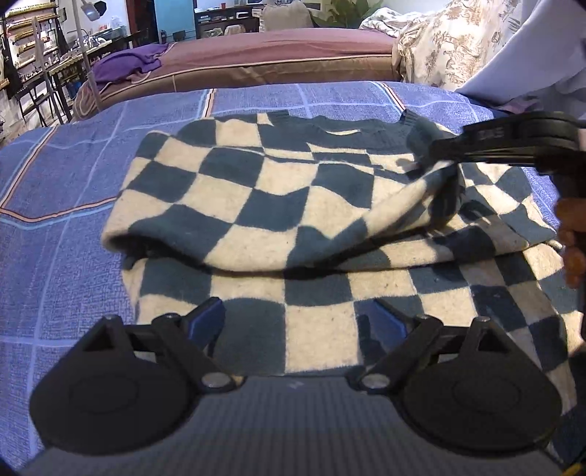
Which is closer: the checkered sweater seen at (255, 205), the blue plaid bedspread seen at (66, 182)? Reply in plain English.
Looking at the checkered sweater seen at (255, 205) and the blue plaid bedspread seen at (66, 182), the camera sits closer to the checkered sweater.
What's the length of the vector from the spot at (253, 12) to the blue plaid bedspread seen at (66, 182)? Reply in plain English.
The actual distance between the spot at (253, 12) and the blue plaid bedspread seen at (66, 182) is close to 175in.
Who's farther from the camera here, the spot at (356, 141) or the spot at (253, 12)? Reply in plain English.
Between the spot at (253, 12) and the spot at (356, 141), the one that lies farther from the camera is the spot at (253, 12).
